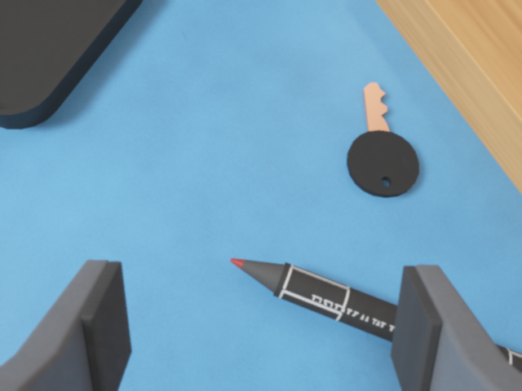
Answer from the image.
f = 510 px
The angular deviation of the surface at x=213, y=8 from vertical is 90°.
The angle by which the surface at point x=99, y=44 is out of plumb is 0°.
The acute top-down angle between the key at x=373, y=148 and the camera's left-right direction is 71°.
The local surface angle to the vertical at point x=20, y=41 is 90°.
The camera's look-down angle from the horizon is 67°.
